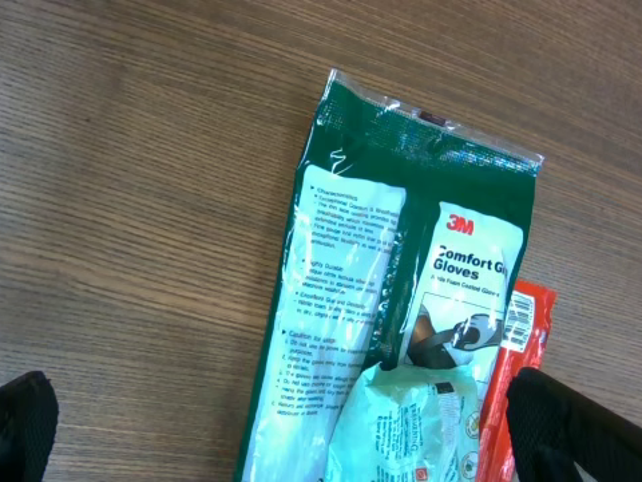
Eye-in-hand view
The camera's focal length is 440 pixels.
Straight-line range from the fingertips to the barcode label at [520, 305]: 7.6 inches.
For the jaws to reach the package at [399, 442], they need to travel 1.9 inches to the right, 3.2 inches down and 2.1 inches forward.
